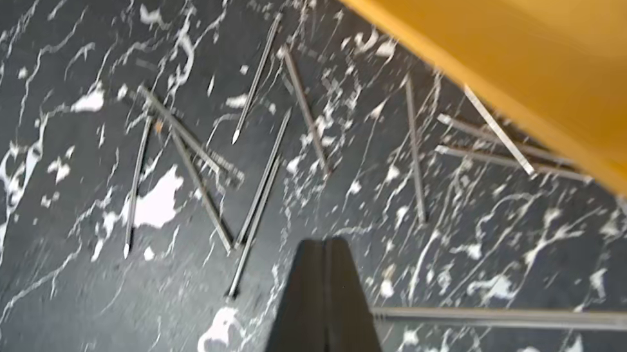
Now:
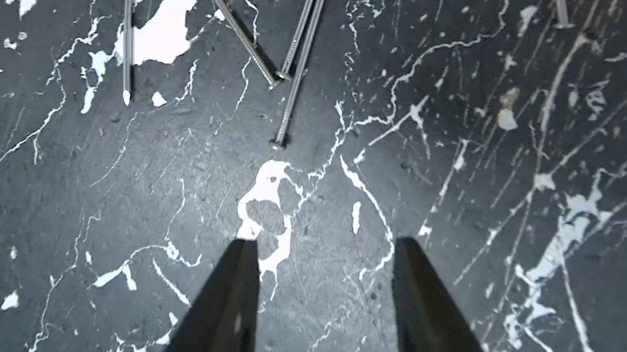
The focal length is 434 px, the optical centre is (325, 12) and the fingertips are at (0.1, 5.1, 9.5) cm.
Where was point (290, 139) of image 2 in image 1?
[239, 293]
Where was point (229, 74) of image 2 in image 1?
[200, 239]
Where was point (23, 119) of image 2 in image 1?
[47, 261]
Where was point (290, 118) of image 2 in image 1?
[240, 276]
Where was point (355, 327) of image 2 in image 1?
out of view
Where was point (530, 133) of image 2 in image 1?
[402, 300]
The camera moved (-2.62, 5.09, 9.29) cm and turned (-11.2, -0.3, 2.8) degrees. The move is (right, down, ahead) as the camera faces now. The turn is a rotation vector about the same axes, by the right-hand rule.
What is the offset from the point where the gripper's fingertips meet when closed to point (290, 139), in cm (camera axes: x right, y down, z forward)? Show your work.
In image 1: (239, 293)
Lens distortion: small, but non-square pixels can throw off triangulation
Estimated depth ≈ 17.0 cm
Right of the camera ≈ -1.3 cm
Down from the camera ≈ 4.7 cm
From the fingertips = (right, down, depth) - fingertips = (-1.3, 4.7, 17.0) - (0.1, 5.1, 9.5) = (-1.4, -0.4, 7.5) cm
Is that point where the fingertips would close? no
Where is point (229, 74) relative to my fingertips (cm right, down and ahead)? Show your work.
In image 1: (200, 239)
Lens distortion: small, but non-square pixels can throw off triangulation
Estimated depth ≈ 17.5 cm
Right of the camera ≈ -3.8 cm
Down from the camera ≈ 2.3 cm
From the fingertips = (right, down, depth) - fingertips = (-3.8, 2.3, 17.5) - (0.1, 5.1, 9.5) = (-3.9, -2.8, 8.0) cm
Is that point where the fingertips would close? no
